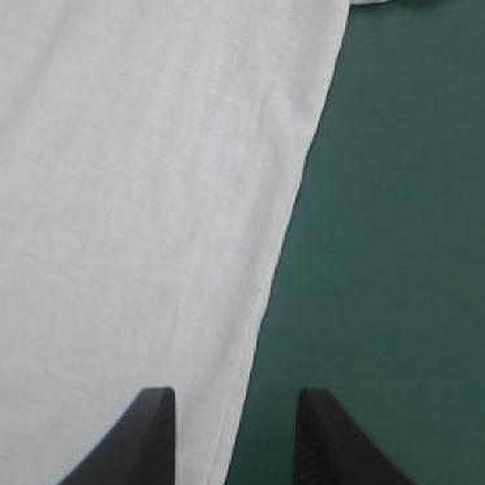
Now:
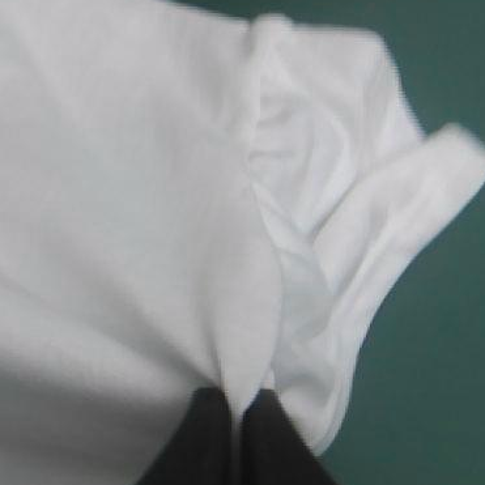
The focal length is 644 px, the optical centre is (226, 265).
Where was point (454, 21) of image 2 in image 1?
out of view
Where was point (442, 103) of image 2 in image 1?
out of view
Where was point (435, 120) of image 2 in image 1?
out of view
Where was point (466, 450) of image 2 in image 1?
out of view
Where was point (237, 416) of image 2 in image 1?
on the gripper
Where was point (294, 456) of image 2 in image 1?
on the gripper
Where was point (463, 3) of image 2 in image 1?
out of view
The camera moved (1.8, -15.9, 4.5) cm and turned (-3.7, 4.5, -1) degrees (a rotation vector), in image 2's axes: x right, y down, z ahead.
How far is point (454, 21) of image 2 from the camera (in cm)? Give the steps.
Same point in image 1: out of view, so can't triangulate
Depth ≈ 29.1 cm
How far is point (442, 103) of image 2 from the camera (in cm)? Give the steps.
Same point in image 1: out of view, so can't triangulate
Depth ≈ 28.7 cm
